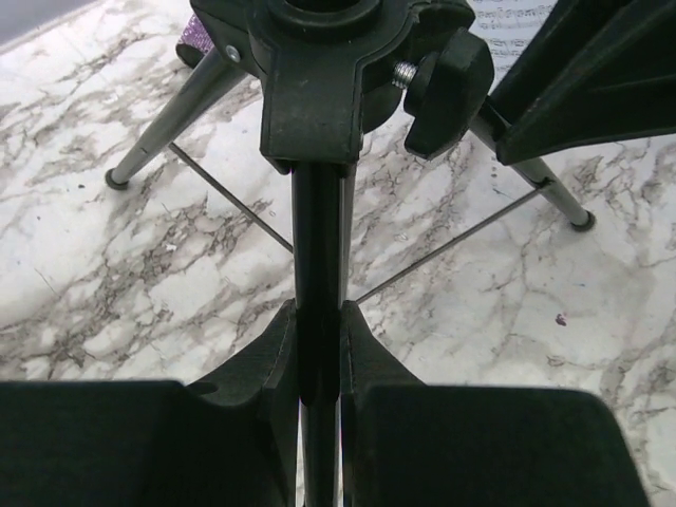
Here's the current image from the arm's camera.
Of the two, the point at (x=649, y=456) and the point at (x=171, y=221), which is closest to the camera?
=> the point at (x=649, y=456)
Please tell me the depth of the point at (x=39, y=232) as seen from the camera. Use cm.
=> ~35.0 centimeters
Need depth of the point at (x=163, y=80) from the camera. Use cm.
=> ~41.5 centimeters
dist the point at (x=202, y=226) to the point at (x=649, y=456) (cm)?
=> ~37.9 centimeters
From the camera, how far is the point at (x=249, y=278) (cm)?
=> ~33.5 centimeters
